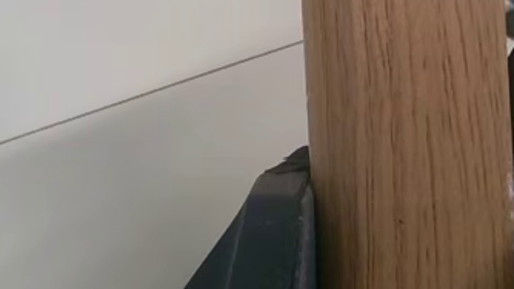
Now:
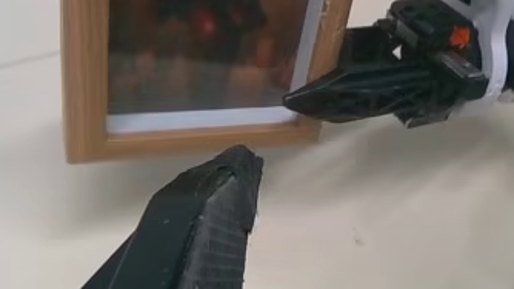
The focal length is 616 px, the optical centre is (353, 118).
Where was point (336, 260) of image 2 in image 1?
out of view
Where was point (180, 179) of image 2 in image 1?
on the gripper
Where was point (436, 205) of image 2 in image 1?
out of view
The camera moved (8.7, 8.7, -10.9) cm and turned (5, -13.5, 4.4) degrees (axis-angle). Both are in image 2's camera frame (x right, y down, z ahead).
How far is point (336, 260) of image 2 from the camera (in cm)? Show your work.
Same point in image 1: out of view, so can't triangulate
Depth: about 30.6 cm
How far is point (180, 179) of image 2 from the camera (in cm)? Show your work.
Same point in image 1: it moves with the camera, so can't triangulate
Depth: about 9.0 cm
